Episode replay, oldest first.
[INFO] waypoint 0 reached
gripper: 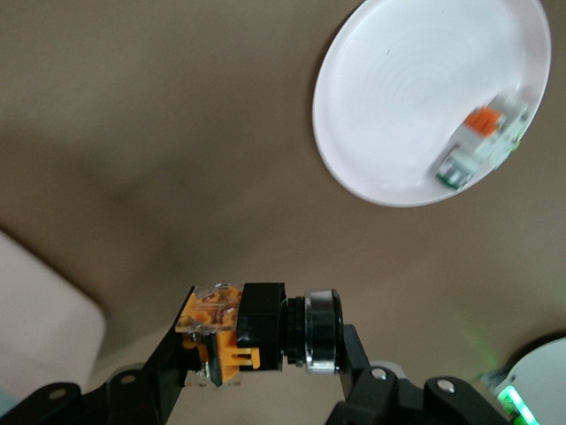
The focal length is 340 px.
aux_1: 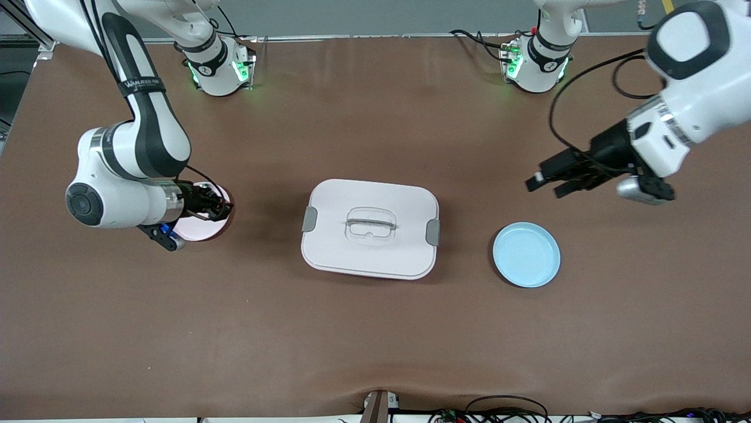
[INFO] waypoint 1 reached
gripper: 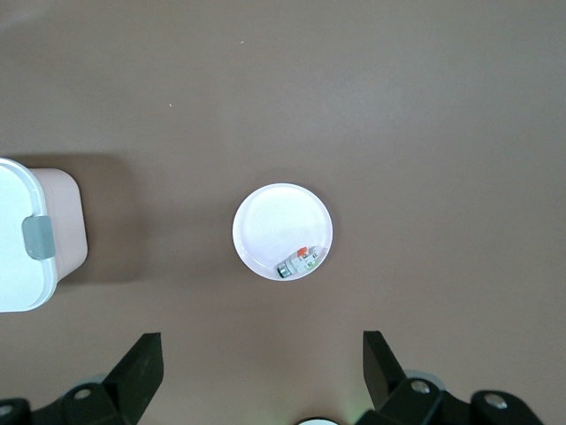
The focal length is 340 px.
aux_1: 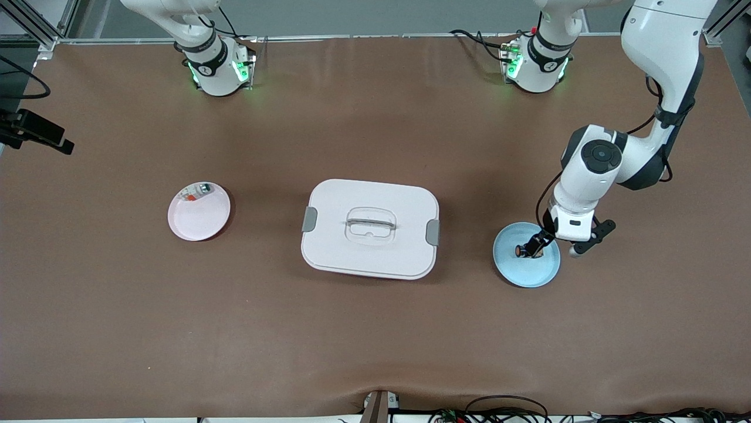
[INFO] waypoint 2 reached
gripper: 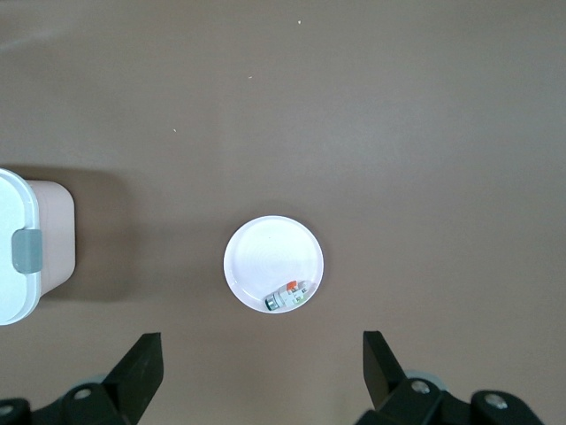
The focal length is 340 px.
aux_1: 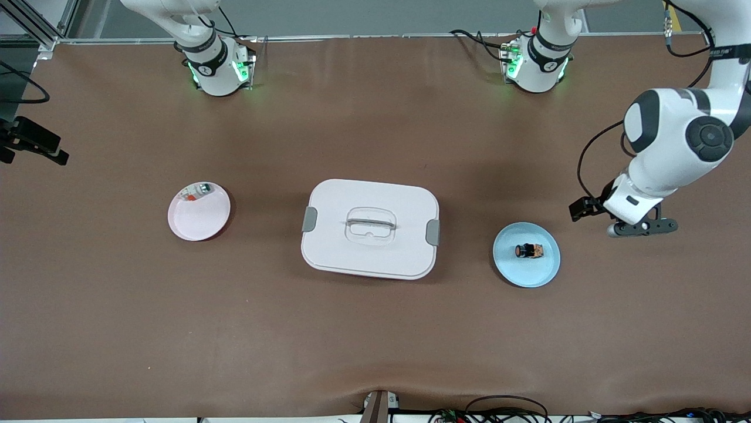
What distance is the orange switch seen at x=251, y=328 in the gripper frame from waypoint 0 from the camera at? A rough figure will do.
130 mm
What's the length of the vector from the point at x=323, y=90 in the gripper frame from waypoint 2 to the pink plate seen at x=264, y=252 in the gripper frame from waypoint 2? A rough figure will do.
313 mm
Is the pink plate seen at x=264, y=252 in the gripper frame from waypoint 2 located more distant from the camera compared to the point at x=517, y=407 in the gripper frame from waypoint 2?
yes
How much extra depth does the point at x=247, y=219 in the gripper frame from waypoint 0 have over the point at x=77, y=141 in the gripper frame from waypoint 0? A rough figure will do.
53 mm
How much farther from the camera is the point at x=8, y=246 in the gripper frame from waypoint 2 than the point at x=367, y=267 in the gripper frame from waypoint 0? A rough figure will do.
119 mm
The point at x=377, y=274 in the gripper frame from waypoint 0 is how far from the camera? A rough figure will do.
382 mm
